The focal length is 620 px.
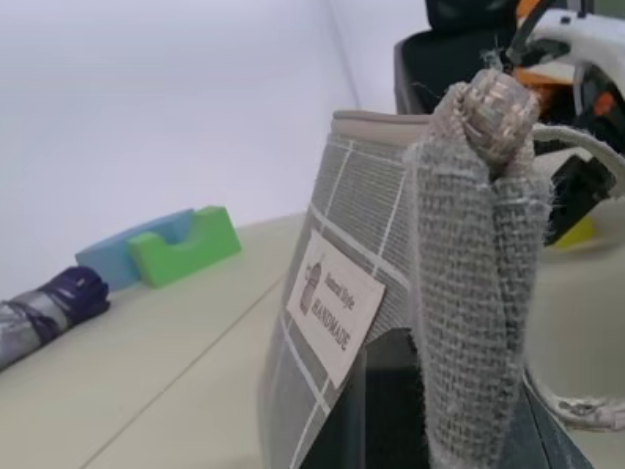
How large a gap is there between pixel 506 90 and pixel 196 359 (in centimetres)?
34.7

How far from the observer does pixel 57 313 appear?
54.6 centimetres

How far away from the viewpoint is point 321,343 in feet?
0.482

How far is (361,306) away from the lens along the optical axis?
0.429ft

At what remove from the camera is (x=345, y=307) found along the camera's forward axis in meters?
0.139

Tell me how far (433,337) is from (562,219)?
10.93 inches

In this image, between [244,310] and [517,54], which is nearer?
[517,54]

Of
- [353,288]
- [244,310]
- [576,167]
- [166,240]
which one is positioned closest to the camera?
[353,288]

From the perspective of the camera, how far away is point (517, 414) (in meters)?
0.065

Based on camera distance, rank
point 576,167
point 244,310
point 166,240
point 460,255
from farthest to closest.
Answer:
point 166,240 → point 244,310 → point 576,167 → point 460,255

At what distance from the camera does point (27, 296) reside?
0.546 metres

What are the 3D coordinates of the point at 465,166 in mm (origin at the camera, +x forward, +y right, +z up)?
(60, 15, 7)

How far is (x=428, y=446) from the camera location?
6.2cm

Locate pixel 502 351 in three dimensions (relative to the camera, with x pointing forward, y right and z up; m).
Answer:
(0.058, 0.018, -0.011)

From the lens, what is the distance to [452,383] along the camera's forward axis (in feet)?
0.193

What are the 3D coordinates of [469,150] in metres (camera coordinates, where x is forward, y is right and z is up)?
(0.062, 0.016, 0.008)

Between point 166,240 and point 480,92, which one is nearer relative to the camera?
point 480,92

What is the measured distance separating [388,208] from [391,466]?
0.254 feet

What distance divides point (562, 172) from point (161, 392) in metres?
0.248

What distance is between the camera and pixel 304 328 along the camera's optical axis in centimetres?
16.0

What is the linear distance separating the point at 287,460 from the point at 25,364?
0.419 metres

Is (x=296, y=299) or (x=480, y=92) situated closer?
(x=480, y=92)
